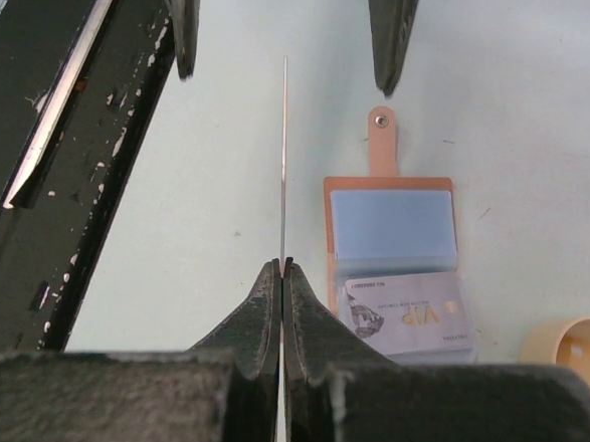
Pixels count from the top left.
Could you estimate how far point (44, 2) is from the camera in m? Roughly is fine. Return JSON.
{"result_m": 0.33}

How far from the camera would you say point (47, 316) is in m? Roughly is fine. Return JSON.
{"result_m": 0.28}

Work out how far point (413, 392) is from the camera's viewpoint. I need it in m. Roughly is fine. Return JSON.
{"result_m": 0.03}

Answer this for the image: point (581, 104) closer to the camera than point (2, 143)? Return JSON.
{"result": false}

